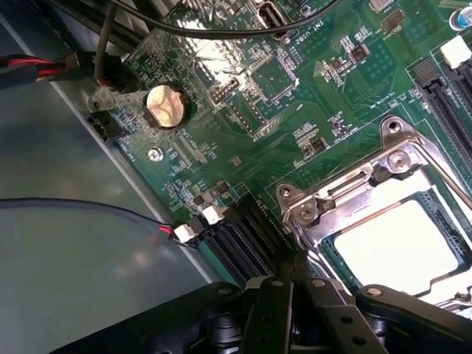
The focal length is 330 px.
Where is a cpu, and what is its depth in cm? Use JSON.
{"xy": [397, 242], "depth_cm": 14.4}
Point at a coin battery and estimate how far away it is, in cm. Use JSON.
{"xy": [163, 105], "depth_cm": 15.5}
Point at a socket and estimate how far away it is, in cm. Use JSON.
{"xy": [406, 227], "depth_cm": 14.1}
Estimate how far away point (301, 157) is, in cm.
15.1
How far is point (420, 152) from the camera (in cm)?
12.9
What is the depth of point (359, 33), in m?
0.127
